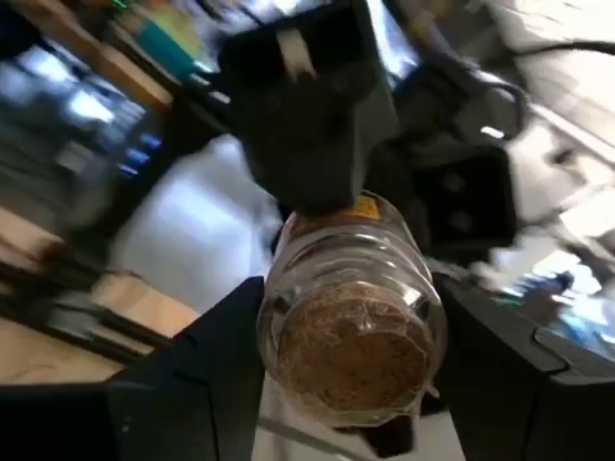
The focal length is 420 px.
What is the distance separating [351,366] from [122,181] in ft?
1.720

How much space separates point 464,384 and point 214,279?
2461 millimetres

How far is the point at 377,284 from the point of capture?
0.259 ft

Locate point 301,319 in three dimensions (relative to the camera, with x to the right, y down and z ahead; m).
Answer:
(-0.001, 0.016, 0.078)

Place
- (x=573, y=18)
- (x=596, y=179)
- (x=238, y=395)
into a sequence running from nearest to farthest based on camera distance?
(x=238, y=395) < (x=573, y=18) < (x=596, y=179)

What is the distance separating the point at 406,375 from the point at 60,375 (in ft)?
2.134

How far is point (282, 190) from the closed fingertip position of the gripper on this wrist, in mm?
36

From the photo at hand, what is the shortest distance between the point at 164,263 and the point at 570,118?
3.522 meters

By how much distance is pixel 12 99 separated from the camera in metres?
1.858

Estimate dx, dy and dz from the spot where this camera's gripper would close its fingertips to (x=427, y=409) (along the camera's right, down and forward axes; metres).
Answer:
(0.044, 0.066, 0.086)

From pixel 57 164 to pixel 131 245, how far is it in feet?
1.677

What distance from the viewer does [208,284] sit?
2.380 metres

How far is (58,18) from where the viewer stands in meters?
1.243

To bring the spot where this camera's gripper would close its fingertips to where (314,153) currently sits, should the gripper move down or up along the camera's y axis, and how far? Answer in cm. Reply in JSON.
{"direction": "up", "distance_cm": 4.0}

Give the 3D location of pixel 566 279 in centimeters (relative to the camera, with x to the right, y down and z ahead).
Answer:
(232.6, 44.2, 368.7)

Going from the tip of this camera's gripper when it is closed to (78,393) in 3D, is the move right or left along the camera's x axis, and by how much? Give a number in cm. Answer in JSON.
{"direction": "left", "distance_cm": 3.2}

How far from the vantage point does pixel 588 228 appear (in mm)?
3661

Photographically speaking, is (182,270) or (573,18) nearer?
(182,270)

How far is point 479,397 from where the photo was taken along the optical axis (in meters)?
0.076

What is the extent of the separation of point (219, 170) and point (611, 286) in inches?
139.32

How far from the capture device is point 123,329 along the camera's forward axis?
2.295 ft

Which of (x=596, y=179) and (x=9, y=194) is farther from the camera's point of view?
(x=596, y=179)

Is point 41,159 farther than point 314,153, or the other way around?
point 41,159

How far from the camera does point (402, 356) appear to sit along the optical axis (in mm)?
76

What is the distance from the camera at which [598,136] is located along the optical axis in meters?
3.447

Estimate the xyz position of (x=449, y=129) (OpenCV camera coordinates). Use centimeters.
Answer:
(8.0, -5.7, 23.3)

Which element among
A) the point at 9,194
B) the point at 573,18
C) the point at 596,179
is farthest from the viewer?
the point at 596,179
